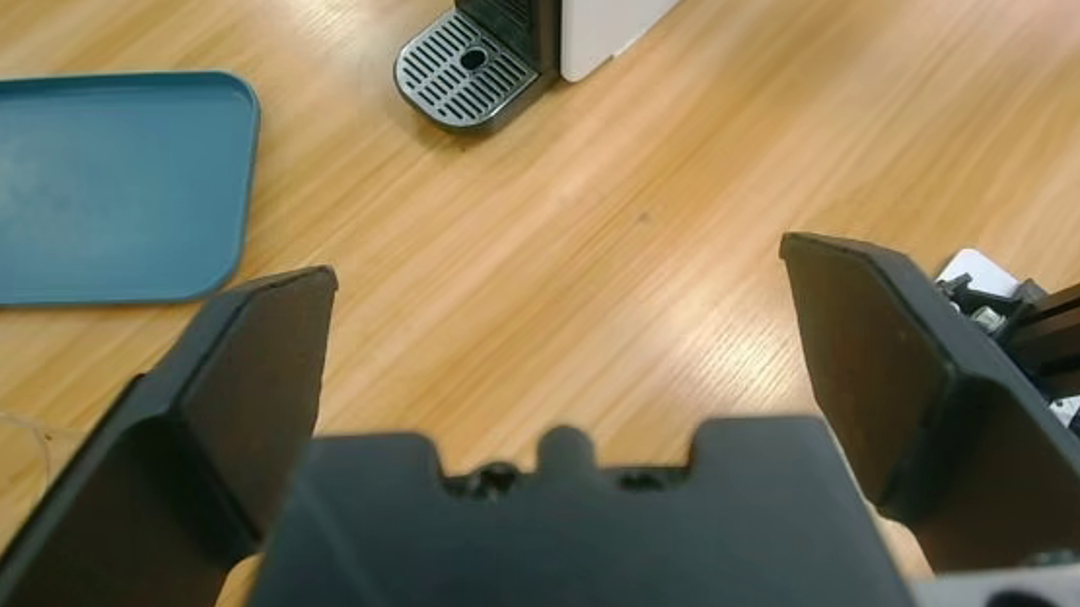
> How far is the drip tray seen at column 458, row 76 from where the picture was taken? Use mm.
393 mm
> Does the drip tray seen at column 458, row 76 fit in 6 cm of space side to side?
No
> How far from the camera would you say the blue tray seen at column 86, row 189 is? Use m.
0.388 m
